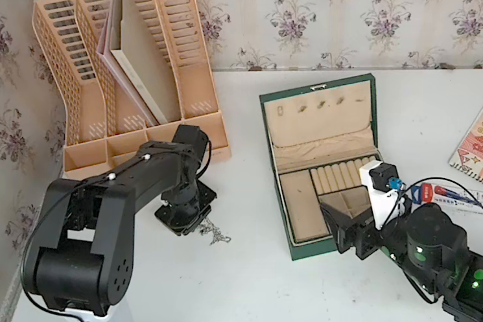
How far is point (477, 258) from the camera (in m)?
0.63
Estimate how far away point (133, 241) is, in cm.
53.7
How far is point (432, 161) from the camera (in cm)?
104.7
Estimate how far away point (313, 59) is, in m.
1.25
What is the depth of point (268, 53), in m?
1.23
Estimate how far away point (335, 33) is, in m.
1.19
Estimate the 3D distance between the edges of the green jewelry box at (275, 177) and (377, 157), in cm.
21.9
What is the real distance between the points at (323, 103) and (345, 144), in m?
0.11
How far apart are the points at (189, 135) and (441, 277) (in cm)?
46.8
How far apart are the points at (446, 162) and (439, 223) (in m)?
0.49
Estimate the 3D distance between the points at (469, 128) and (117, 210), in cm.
84.4
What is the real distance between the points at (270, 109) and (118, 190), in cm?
43.8
